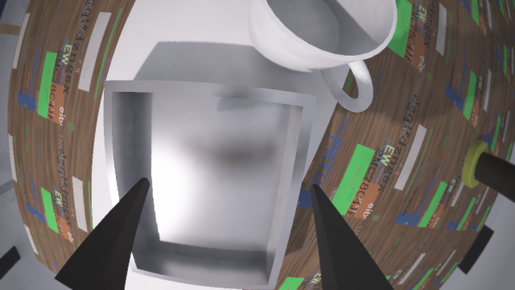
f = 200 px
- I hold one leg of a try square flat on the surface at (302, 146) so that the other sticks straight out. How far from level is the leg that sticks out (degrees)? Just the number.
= 90
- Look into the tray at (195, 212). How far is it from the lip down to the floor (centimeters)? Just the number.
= 3.5
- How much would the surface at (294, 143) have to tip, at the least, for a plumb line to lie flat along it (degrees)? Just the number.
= 1
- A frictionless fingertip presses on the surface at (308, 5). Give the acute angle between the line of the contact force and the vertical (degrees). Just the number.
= 0
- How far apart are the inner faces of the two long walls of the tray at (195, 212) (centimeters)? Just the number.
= 14.3
